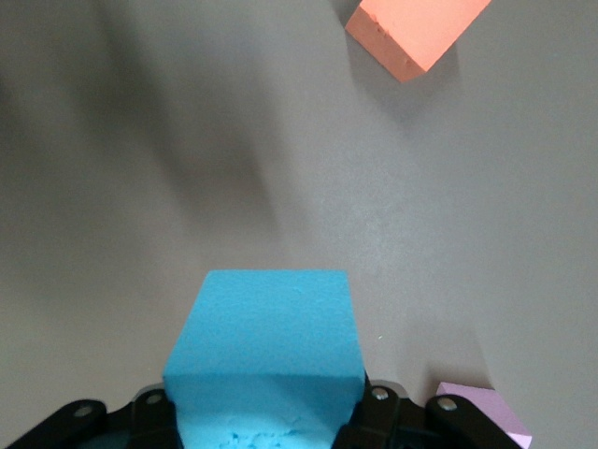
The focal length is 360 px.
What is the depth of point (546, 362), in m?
0.35
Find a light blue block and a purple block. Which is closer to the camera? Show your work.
Light blue block: pixel (264, 373), depth ≈ 10.5 cm
Purple block: pixel (487, 399), depth ≈ 34.3 cm
Compare the depths: 10.5 < 34.3
Closer to the camera: light blue block
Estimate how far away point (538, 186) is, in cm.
31.2
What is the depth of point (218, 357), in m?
0.11
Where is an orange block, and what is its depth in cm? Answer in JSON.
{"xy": [407, 35], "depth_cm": 22.9}
